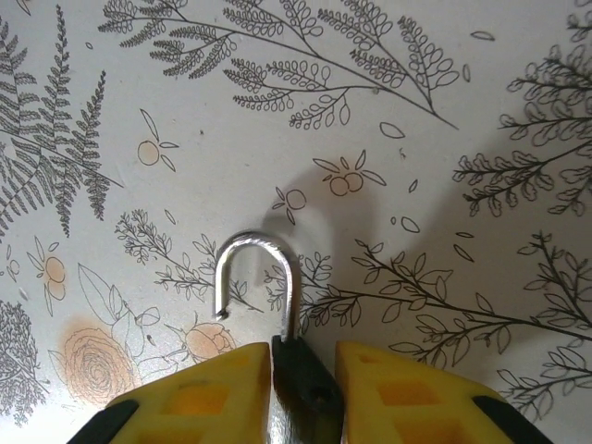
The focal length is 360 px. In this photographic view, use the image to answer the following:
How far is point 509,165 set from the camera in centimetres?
8.0

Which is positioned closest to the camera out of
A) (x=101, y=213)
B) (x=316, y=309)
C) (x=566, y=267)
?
(x=566, y=267)

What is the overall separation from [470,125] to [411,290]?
0.139ft

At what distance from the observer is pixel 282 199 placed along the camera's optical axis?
101 millimetres

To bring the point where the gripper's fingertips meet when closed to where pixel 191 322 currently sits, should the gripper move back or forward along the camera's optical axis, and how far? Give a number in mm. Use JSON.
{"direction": "forward", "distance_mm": 26}

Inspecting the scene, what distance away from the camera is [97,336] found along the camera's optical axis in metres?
0.14

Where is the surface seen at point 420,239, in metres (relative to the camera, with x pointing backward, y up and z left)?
(-0.090, -0.004, -0.030)

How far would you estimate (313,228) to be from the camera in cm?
9.9

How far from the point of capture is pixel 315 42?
91mm

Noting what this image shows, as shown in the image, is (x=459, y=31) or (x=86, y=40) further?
(x=86, y=40)

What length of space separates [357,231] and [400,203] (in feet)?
0.04

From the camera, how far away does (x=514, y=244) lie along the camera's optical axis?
82 mm

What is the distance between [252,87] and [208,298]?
0.07 m

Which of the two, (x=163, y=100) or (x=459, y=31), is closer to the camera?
(x=459, y=31)

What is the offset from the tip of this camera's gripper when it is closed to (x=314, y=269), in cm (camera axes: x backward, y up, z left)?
(-0.8, 2.2, -0.3)

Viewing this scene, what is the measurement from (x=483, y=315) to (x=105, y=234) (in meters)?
0.12

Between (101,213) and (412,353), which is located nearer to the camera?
(412,353)

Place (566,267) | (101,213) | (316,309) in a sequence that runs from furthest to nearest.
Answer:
(101,213), (316,309), (566,267)

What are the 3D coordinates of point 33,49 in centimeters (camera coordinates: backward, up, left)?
(-12.6, 6.1, 9.3)

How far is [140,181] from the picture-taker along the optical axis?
11.8 centimetres

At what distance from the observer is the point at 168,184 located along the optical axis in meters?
0.11

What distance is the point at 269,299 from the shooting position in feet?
0.35

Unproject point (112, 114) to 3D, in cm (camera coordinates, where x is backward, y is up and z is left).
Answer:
(-11.8, 3.5, 6.1)

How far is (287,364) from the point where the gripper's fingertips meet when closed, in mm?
4

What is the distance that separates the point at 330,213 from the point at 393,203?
17 millimetres

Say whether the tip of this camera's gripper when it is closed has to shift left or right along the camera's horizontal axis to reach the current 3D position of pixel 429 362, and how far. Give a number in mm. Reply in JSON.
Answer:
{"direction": "right", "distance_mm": 33}

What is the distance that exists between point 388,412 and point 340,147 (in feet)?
0.20
